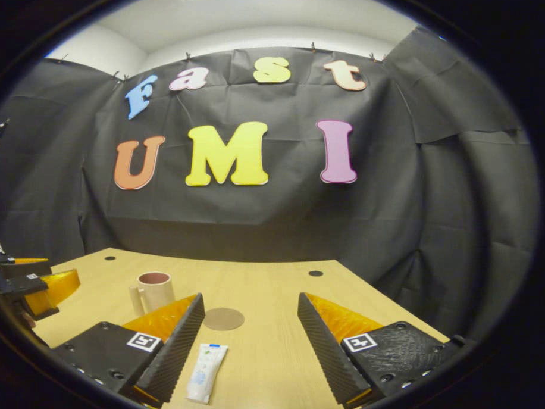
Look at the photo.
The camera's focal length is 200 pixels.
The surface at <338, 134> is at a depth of 742 millimetres.
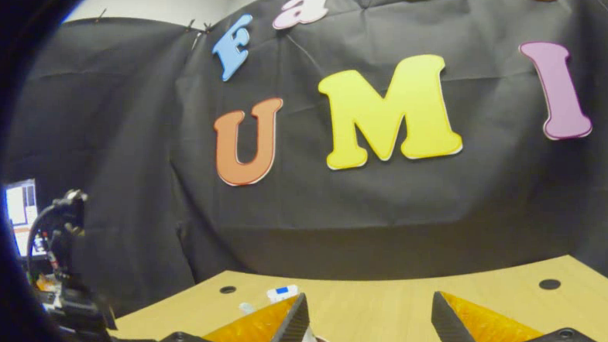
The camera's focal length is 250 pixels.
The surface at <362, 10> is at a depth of 699 millimetres.
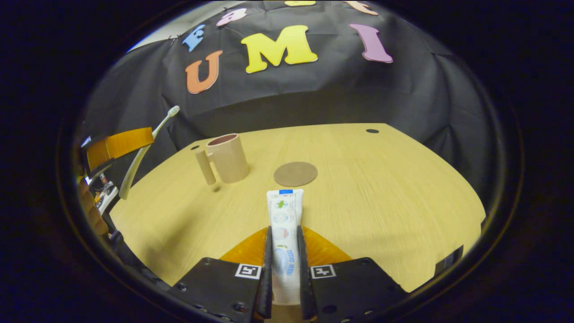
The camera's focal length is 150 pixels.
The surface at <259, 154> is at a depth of 425 millimetres.
